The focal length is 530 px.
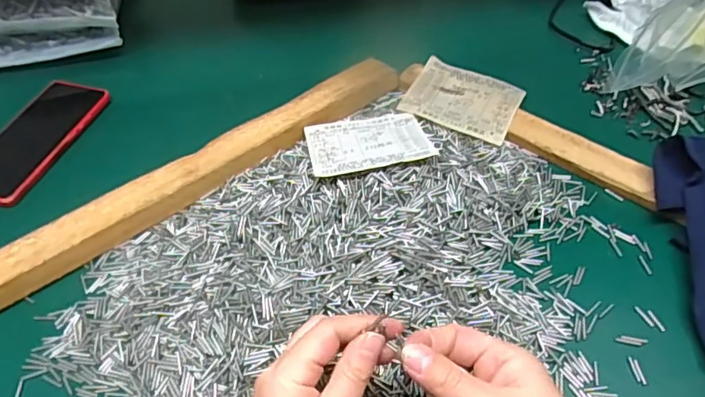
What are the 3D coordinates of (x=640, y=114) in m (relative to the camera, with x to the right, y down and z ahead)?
(0.289, -0.084, 0.533)

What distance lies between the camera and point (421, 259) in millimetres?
422

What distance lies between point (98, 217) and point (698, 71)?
585mm

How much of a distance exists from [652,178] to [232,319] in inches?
14.41

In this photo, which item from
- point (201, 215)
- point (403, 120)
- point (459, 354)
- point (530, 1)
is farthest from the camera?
point (530, 1)

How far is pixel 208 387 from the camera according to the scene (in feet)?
1.204

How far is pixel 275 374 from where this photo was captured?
0.273m

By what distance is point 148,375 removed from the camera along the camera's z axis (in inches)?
14.96

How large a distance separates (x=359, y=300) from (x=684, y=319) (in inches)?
9.40

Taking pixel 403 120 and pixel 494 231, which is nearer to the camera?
pixel 494 231

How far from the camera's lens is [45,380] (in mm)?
383

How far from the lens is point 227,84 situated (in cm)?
58.3

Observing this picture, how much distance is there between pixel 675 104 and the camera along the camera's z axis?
0.537m

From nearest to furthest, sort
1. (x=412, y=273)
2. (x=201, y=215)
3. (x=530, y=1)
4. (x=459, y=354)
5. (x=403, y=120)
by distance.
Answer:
(x=459, y=354)
(x=412, y=273)
(x=201, y=215)
(x=403, y=120)
(x=530, y=1)

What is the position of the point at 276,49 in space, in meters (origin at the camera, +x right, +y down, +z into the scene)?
(-0.090, -0.175, 0.627)

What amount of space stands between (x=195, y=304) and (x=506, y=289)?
0.785 feet

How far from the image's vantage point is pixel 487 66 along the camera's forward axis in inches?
22.82

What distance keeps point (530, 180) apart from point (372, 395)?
24.2cm

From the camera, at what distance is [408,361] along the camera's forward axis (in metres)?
0.281

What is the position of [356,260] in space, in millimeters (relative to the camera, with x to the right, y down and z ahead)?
(3, 48, 415)

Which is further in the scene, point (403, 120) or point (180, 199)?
point (403, 120)

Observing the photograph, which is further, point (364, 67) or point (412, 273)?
point (364, 67)

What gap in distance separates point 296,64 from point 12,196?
1.029 ft
